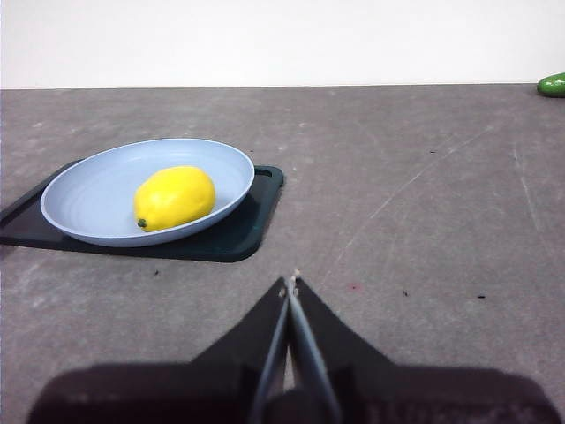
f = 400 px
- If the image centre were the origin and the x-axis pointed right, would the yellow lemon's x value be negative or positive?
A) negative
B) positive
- A) negative
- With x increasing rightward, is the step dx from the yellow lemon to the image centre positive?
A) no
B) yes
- B) yes
